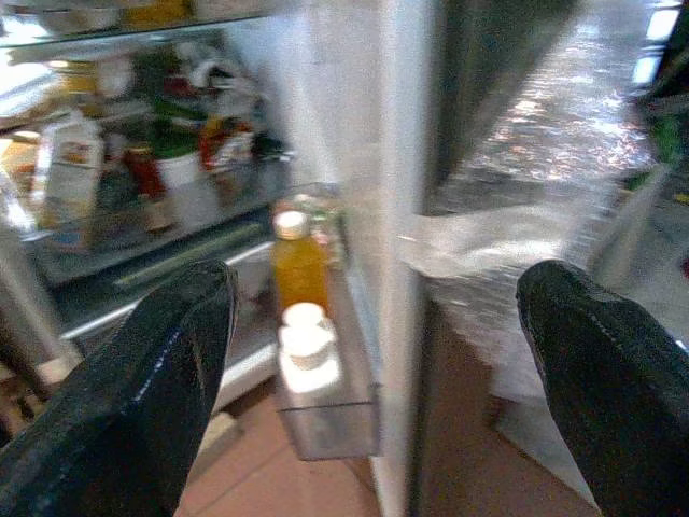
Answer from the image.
Estimate the distance between the camera and the spot at pixel column 606, row 446.
approx. 71 millimetres
Estimate the distance between the camera and the spot at pixel column 171, row 86.
approx. 867 millimetres
Estimate the distance between the camera and the spot at pixel column 620, row 459.
approx. 68 millimetres
Estimate the distance between the camera and the spot at pixel column 193, row 100.
approx. 856 millimetres
Estimate the distance between the camera and the spot at pixel column 216, row 193.
approx. 848 millimetres
Estimate the distance between the camera and the spot at pixel column 618, row 313.
approx. 71 millimetres
Estimate the distance between the camera and the spot at pixel column 85, row 101.
approx. 731 millimetres
